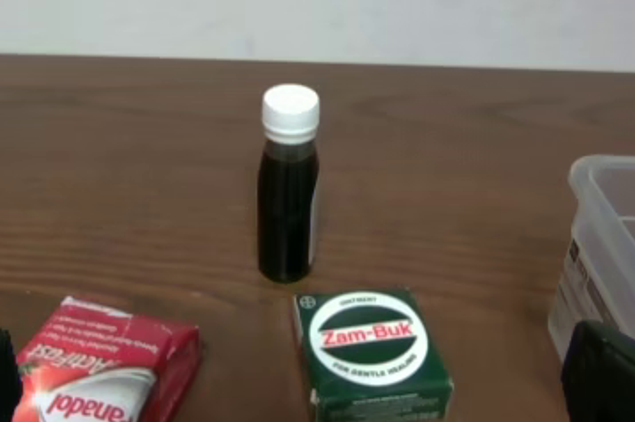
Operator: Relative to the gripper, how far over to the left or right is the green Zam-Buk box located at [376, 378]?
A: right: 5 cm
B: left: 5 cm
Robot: A
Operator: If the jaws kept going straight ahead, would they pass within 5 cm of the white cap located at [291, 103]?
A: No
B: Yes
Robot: B
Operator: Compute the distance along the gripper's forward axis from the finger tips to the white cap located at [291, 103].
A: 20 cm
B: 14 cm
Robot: A
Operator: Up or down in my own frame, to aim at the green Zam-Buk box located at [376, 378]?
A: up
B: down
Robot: B
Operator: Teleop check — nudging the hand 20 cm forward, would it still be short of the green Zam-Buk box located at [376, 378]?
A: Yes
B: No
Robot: B
